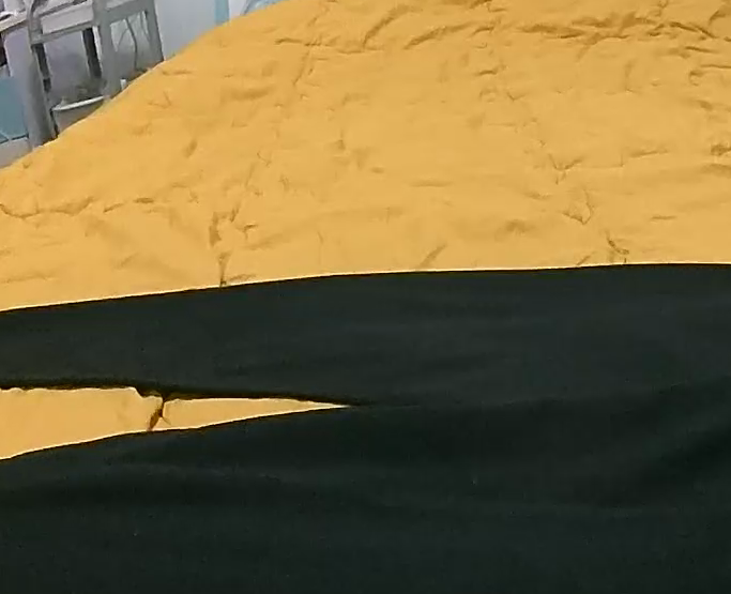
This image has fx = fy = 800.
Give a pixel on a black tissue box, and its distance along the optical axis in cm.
can't see any black tissue box
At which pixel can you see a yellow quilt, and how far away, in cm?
[536, 143], 90 cm
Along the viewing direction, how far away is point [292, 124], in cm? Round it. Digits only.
109
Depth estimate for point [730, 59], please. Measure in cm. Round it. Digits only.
120
